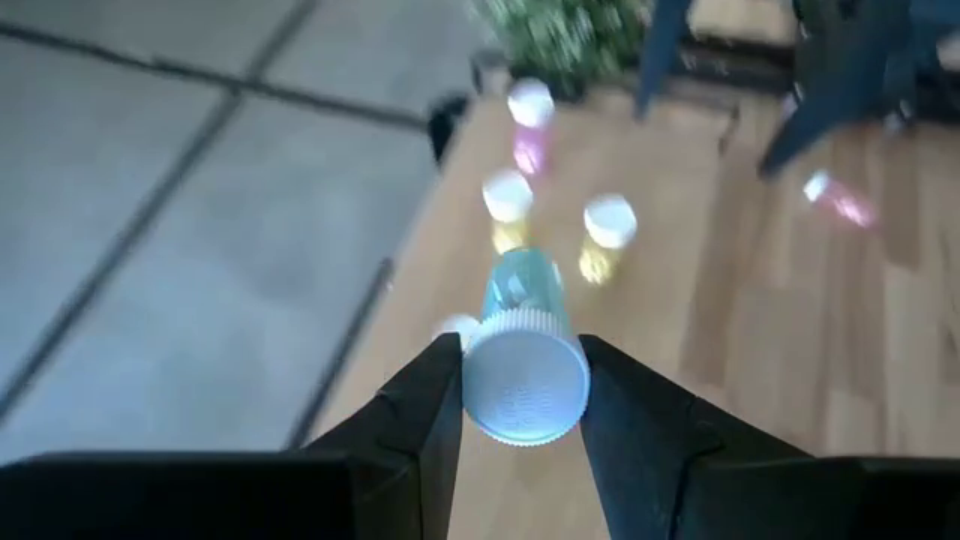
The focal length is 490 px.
Prompt: If a horizontal line sweeps up the photo from its bottom edge, which would it touch first, the cap near (525, 360) or the plant?
Response: the cap

Prompt: To bring the camera into contact with one of the yellow bottle near (608, 212) or the plant, which needs more travel?
Response: the plant

Prompt: Discarding the one that sits lower in the picture, which of the purple bottle near (528, 102) or the cap near (525, 360) is kept?
Response: the purple bottle

Prompt: Would the plant need a longer hook than the yellow bottle near (608, 212) to pull it in to the camera?
Response: yes

Prompt: With focus locked on the cap near (525, 360), does the purple bottle near (528, 102) sit in front of the focus or behind the focus?
Response: behind the focus

